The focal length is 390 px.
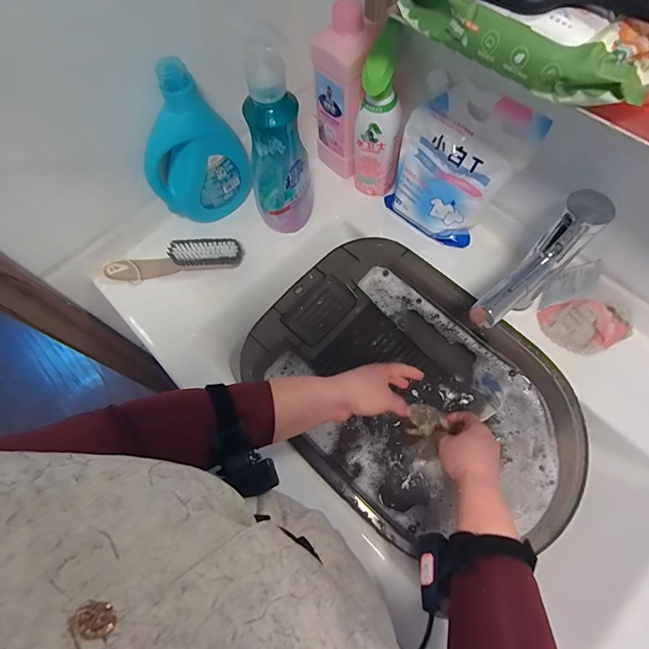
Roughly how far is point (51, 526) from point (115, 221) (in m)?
0.535

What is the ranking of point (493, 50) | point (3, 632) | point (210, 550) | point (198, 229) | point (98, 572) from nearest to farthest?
1. point (3, 632)
2. point (98, 572)
3. point (210, 550)
4. point (493, 50)
5. point (198, 229)

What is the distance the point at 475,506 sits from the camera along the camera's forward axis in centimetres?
38.6

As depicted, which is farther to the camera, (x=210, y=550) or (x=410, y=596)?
(x=410, y=596)

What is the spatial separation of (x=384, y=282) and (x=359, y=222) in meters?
0.107

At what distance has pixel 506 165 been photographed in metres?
0.502

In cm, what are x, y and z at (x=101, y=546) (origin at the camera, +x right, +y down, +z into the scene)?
(-11.0, 11.0, 19.4)

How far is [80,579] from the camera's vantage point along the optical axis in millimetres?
184

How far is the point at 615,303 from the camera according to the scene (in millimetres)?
541

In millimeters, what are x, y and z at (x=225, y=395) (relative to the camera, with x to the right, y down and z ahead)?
(-103, 74, 408)

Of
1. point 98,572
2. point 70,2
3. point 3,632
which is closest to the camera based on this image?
point 3,632

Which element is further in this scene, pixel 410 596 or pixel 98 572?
pixel 410 596

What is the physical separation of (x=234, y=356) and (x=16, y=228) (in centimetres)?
33.6

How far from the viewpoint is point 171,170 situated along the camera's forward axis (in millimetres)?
559

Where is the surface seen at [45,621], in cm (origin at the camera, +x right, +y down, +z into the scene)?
(-12.0, 12.7, 16.8)

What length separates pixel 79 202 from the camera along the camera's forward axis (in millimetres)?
564

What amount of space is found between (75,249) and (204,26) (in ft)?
1.302

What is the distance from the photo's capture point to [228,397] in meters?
0.407

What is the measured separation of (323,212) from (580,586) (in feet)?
2.067

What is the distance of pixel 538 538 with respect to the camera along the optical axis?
0.491 metres

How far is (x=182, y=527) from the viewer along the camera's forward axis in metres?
0.217

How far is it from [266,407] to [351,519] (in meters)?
0.207

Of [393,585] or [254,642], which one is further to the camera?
[393,585]
